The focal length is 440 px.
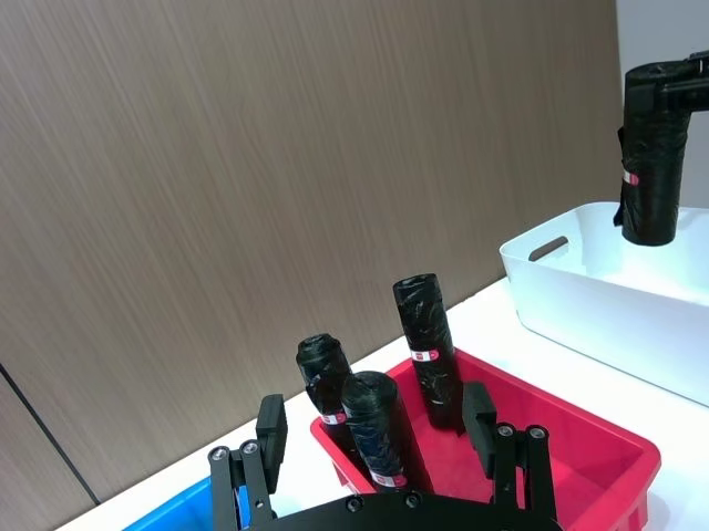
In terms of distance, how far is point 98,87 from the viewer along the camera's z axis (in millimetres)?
444

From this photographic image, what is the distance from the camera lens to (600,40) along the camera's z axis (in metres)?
0.749

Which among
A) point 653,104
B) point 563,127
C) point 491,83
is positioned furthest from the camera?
point 563,127

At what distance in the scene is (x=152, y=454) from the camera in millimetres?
535

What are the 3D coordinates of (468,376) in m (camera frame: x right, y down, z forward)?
(0.118, 0.124, 0.460)

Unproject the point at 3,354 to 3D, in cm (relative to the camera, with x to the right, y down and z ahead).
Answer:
(-36.5, 9.9, 44.8)

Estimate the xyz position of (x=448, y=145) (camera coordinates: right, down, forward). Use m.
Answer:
(0.137, -0.169, 0.648)

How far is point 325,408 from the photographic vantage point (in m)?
0.386

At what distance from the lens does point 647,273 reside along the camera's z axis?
59.1 cm

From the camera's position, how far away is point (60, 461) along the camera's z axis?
490mm

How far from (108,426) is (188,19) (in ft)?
1.543

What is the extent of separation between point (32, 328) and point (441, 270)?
20.89 inches

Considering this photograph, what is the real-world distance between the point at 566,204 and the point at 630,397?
1.436 ft

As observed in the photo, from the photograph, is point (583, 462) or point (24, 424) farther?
point (24, 424)

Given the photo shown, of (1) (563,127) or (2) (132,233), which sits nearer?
(2) (132,233)

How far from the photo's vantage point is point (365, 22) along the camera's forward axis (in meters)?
0.556

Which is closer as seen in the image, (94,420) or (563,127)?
(94,420)

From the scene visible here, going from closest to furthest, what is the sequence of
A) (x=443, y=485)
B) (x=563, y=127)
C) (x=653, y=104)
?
(x=653, y=104)
(x=443, y=485)
(x=563, y=127)

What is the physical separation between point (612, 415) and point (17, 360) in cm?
60.9

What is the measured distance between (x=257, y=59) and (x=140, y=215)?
224 mm

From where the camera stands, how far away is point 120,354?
49.8cm

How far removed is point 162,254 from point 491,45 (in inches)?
21.65

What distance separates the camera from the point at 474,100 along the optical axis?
654 millimetres
